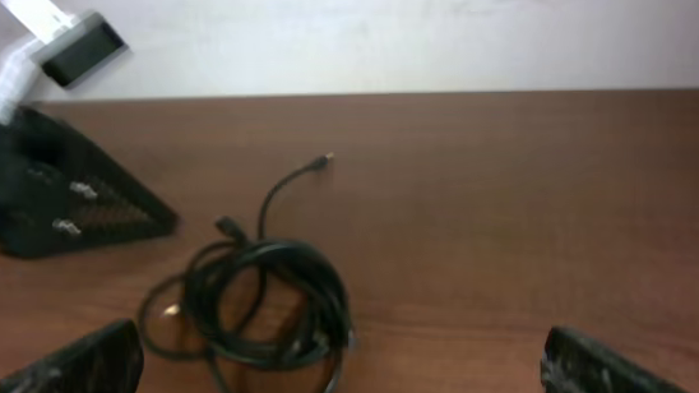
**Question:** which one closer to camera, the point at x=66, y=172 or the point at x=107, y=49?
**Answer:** Looks like the point at x=66, y=172.

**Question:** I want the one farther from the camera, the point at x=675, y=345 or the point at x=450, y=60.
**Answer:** The point at x=450, y=60, I'd say.

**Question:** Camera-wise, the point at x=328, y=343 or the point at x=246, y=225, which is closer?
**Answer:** The point at x=328, y=343, I think.

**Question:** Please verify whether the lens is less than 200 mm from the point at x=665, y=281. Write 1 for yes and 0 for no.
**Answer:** 0

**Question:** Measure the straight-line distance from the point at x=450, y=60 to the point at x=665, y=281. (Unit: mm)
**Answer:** About 391 mm apart.

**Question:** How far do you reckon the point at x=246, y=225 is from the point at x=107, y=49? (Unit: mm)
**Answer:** The distance is about 230 mm.

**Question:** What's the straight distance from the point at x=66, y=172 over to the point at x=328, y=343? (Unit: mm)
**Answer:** Looks like 207 mm.

